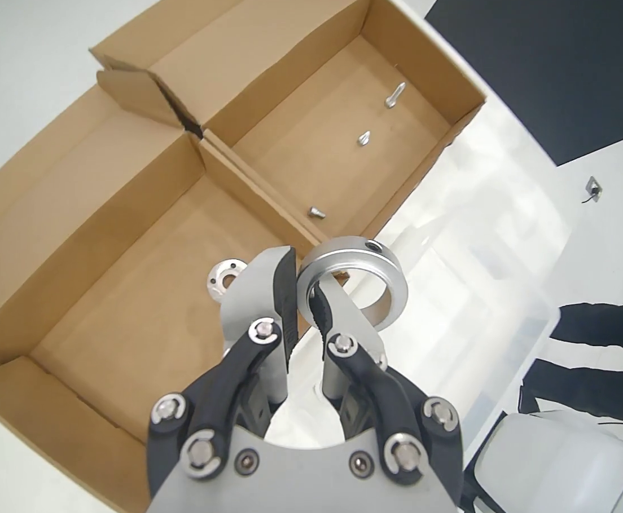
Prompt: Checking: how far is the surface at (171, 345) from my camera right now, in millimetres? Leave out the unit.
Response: 299

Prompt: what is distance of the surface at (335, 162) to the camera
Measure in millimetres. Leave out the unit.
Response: 380

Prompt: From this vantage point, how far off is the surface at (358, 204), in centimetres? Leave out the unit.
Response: 37.7

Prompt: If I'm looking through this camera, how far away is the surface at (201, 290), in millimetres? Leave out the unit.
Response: 316

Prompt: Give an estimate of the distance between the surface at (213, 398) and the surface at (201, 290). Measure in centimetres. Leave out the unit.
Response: 27.1

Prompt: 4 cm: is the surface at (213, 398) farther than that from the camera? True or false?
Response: true

